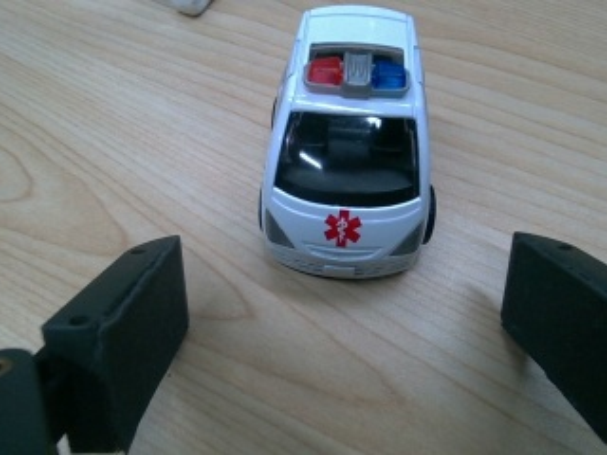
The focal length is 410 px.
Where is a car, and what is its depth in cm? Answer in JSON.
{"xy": [348, 201], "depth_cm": 9.2}
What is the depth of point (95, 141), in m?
0.132
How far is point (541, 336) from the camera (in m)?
0.076
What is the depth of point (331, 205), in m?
0.092
